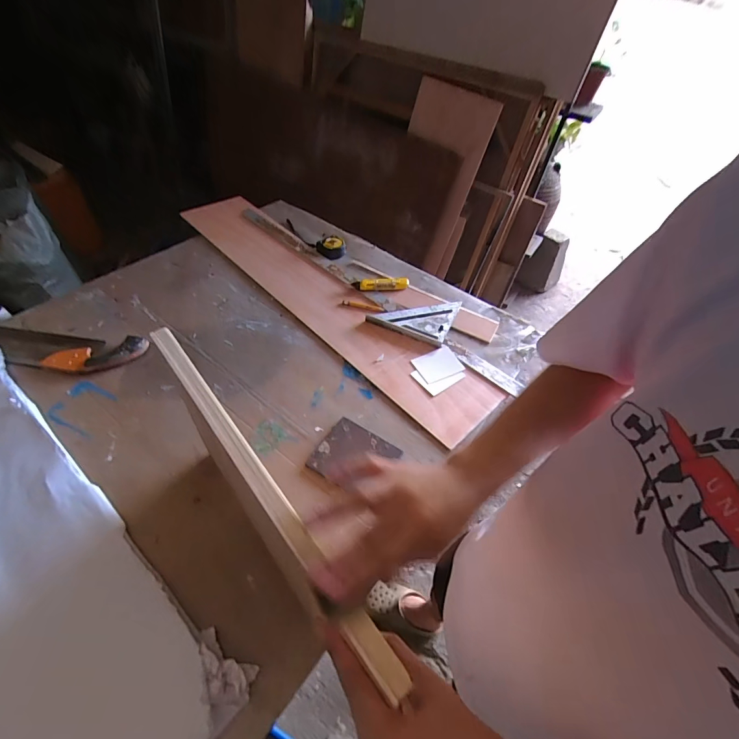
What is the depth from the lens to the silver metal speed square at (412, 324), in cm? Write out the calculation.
Edge pixels: (366, 321), (460, 308)
True size across the line of sight ≈ 22.6 cm
Apparent size = √((460 - 366)² + (321 - 308)²) = 95 px
Focal length ≈ 390 px
Distance = focal length · true size / apparent size = 390 · 22.6 / 95 = 92.8 cm
